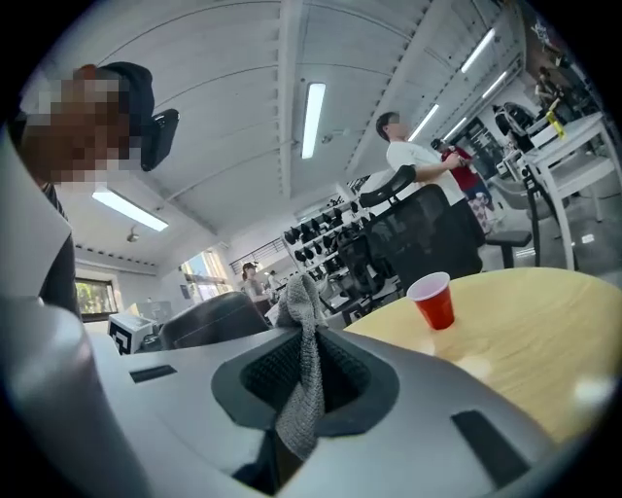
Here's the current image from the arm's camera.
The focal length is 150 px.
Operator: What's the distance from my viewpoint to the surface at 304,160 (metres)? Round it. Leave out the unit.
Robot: 2.7
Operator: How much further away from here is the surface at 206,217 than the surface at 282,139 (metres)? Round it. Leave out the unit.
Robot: 0.7
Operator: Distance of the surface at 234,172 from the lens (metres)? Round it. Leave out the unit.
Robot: 2.1
